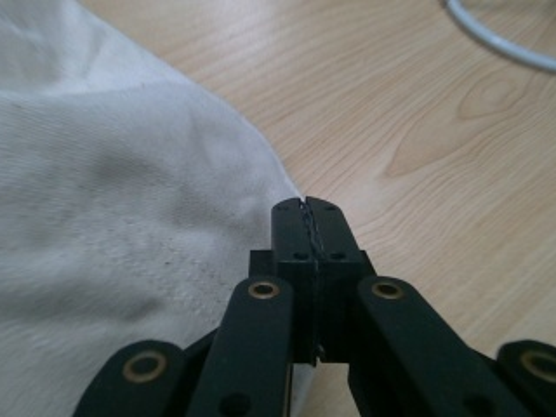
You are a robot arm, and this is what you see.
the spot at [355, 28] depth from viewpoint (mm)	228
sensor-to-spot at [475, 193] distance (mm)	173
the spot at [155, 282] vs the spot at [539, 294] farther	spot at [539, 294]
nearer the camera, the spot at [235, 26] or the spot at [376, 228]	spot at [376, 228]
